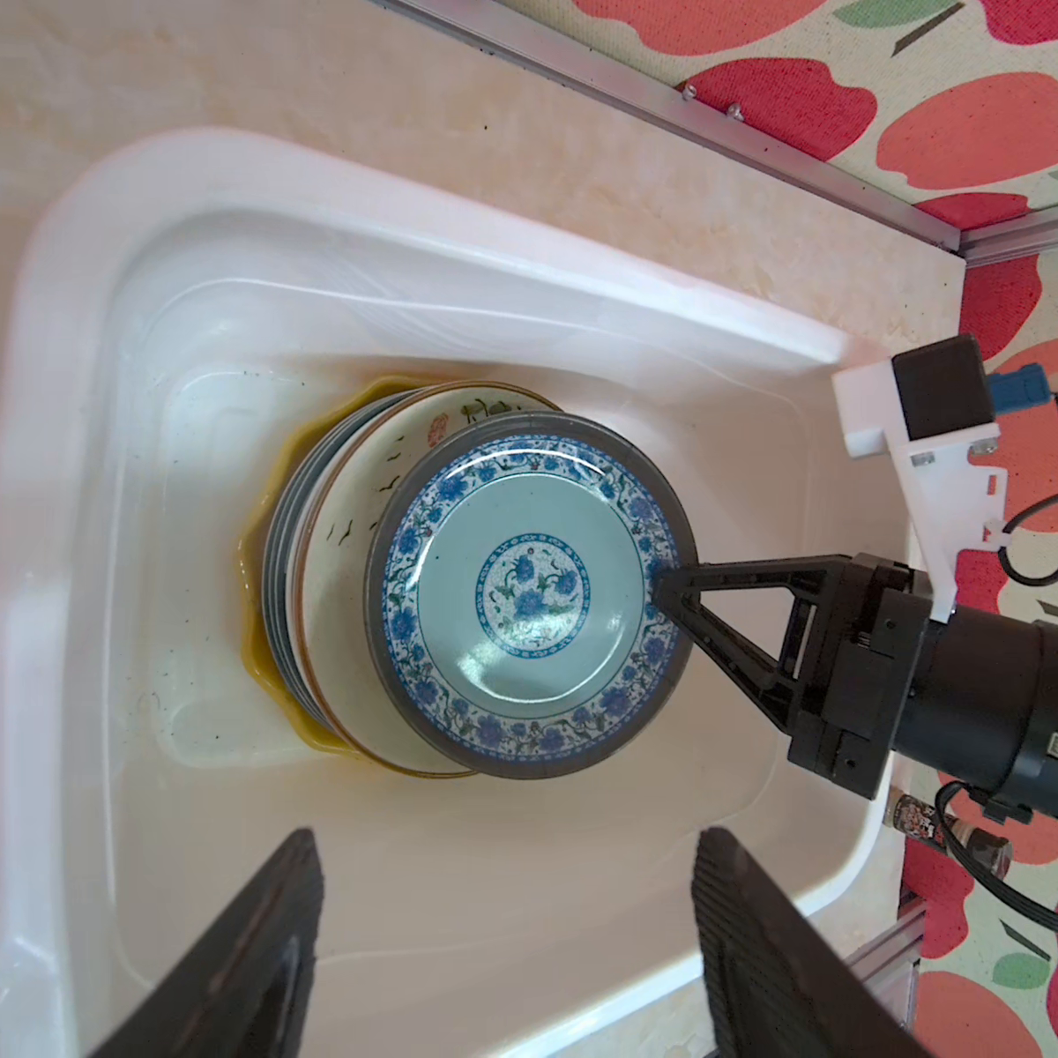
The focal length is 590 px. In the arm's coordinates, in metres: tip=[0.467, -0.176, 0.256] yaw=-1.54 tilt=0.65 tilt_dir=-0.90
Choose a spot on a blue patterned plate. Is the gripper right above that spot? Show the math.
Blue patterned plate: pixel (527, 595)
Spot straight below the gripper: (292, 615)
Gap right in the picture ≈ 0.084 m
Gap up in the picture ≈ 0.006 m
Picture right, in the arm's axes = (cos(yaw), sin(yaw)) = (cos(-1.54), sin(-1.54)) = (0.031, -1.000)
Picture up, in the arm's axes = (-sin(yaw), cos(yaw)) = (1.000, 0.031)
Move = gap right · picture right + gap up · picture up = 0.084 · (0.031, -1.000) + 0.006 · (1.000, 0.031) = (0.009, -0.084) m
Goal = tip + move = (0.467, -0.176) + (0.009, -0.084) = (0.476, -0.260) m
Distance to move = √(0.009² + (-0.084)²) = 0.084 m
Lined up (within 0.02 m)? 0.084 ≥ 0.02, so no
